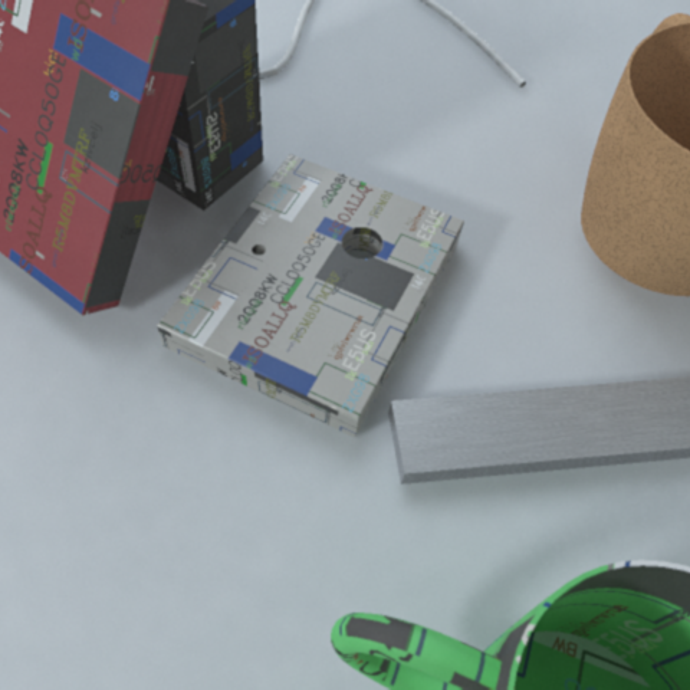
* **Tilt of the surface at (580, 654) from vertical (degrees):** 90°
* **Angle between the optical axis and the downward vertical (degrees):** 32°
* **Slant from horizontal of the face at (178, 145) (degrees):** 90°
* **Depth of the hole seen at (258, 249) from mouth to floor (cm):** 0.6 centimeters
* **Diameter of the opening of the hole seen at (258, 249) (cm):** 0.6 centimeters
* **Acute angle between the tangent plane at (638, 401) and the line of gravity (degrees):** 90°
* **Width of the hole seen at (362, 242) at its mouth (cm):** 1.9 centimeters
